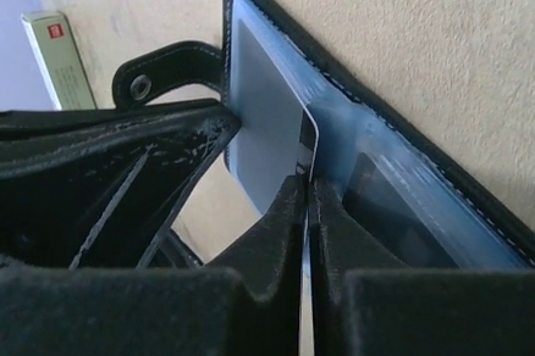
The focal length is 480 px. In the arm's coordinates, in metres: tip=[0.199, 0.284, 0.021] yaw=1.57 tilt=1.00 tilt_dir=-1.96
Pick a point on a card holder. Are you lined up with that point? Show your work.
Card holder: at (401, 113)
Going straight down, the gripper lands at: (337, 172)
Gap right in the picture ≈ 0.024 m
Gap up in the picture ≈ 0.034 m
Picture right, in the arm's axes = (cos(yaw), sin(yaw)) = (cos(1.57), sin(1.57)) = (0.001, 1.000)
Picture up, in the arm's axes = (-sin(yaw), cos(yaw)) = (-1.000, 0.001)
Move = gap right × picture right + gap up × picture up = 0.024 × (0.001, 1.000) + 0.034 × (-1.000, 0.001) = (-0.034, 0.024) m
Goal = tip + move = (0.199, 0.284) + (-0.034, 0.024) = (0.165, 0.308) m
Distance to move = √((-0.034)² + 0.024²) = 0.042 m
Lined up (within 0.02 m)? 0.042 ≥ 0.02, so no
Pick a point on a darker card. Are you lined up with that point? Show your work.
Darker card: at (395, 201)
Going straight down, the gripper lands at: (337, 172)
Gap right in the picture ≈ 0.035 m
Gap up in the picture ≈ 0.018 m, ignoring height (the point only appears below the landing spot because of the viewpoint)
Picture right, in the arm's axes = (cos(yaw), sin(yaw)) = (cos(1.57), sin(1.57)) = (0.001, 1.000)
Picture up, in the arm's axes = (-sin(yaw), cos(yaw)) = (-1.000, 0.001)
Move = gap right × picture right + gap up × picture up = 0.035 × (0.001, 1.000) + 0.018 × (-1.000, 0.001) = (-0.018, 0.035) m
Goal = tip + move = (0.199, 0.284) + (-0.018, 0.035) = (0.181, 0.319) m
Distance to move = √((-0.018)² + 0.035²) = 0.039 m
Lined up (within 0.02 m)? 0.039 ≥ 0.02, so no
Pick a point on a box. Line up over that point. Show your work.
Box: at (59, 55)
Going straight down, the gripper lands at: (337, 172)
Gap right in the picture ≈ -0.412 m
Gap up in the picture ≈ -0.092 m, ignoring height (the point only appears above the landing spot because of the viewpoint)
Picture right, in the arm's axes = (cos(yaw), sin(yaw)) = (cos(1.57), sin(1.57)) = (0.001, 1.000)
Picture up, in the arm's axes = (-sin(yaw), cos(yaw)) = (-1.000, 0.001)
Move = gap right × picture right + gap up × picture up = -0.412 × (0.001, 1.000) + (-0.092) × (-1.000, 0.001) = (0.092, -0.412) m
Goal = tip + move = (0.199, 0.284) + (0.092, -0.412) = (0.291, -0.128) m
Distance to move = √(0.092² + (-0.412)²) = 0.422 m
Already lined up (within 0.02 m)? 0.422 ≥ 0.02, so no
